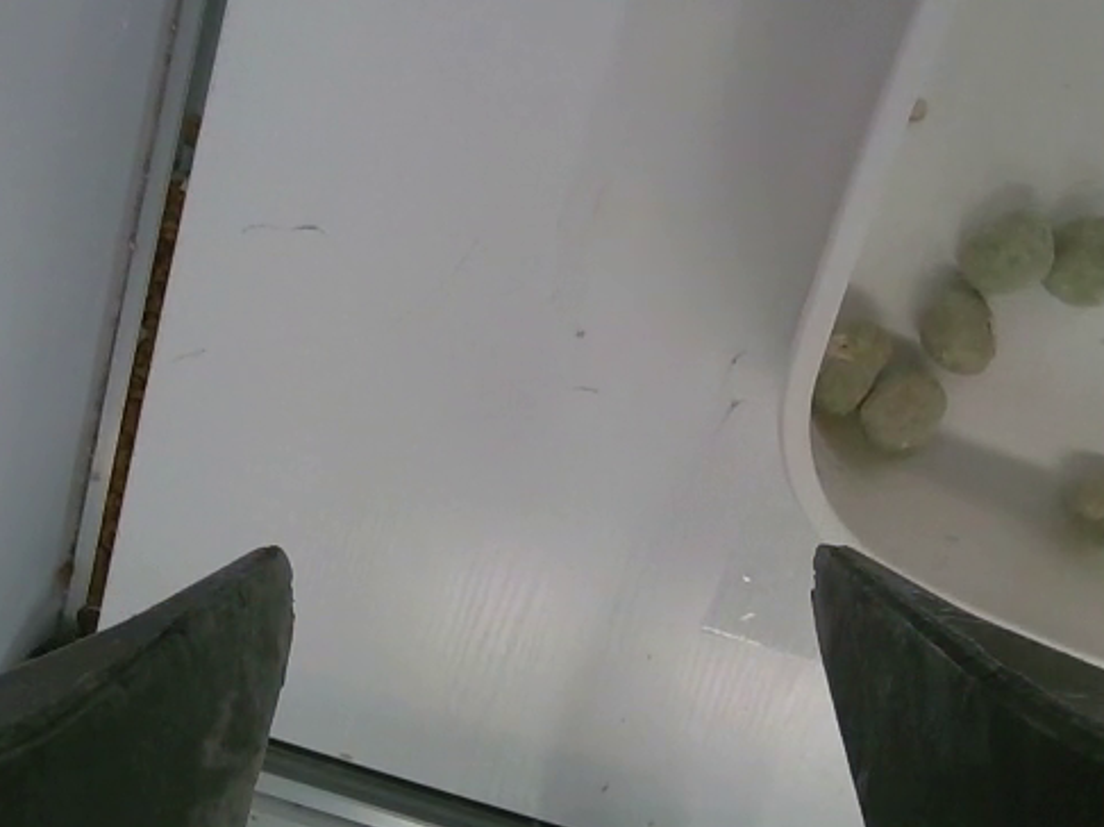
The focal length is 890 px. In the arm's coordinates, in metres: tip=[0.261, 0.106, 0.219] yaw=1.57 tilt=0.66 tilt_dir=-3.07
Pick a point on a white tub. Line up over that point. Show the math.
White tub: pixel (1098, 71)
Where the gripper would land: (585, 393)
Offset right in the picture ≈ 0.182 m
Offset up in the picture ≈ 0.115 m
Picture right, in the arm's axes = (cos(yaw), sin(yaw)) = (cos(1.57), sin(1.57)) = (0.001, 1.000)
Picture up, in the arm's axes = (-sin(yaw), cos(yaw)) = (-1.000, 0.001)
Move = offset right · picture right + offset up · picture up = 0.182 · (0.001, 1.000) + 0.115 · (-1.000, 0.001) = (-0.115, 0.182) m
Goal = tip + move = (0.261, 0.106) + (-0.115, 0.182) = (0.146, 0.288) m
Distance to move = √((-0.115)² + 0.182²) = 0.215 m
Already lined up (within 0.02 m)? 0.215 ≥ 0.02, so no
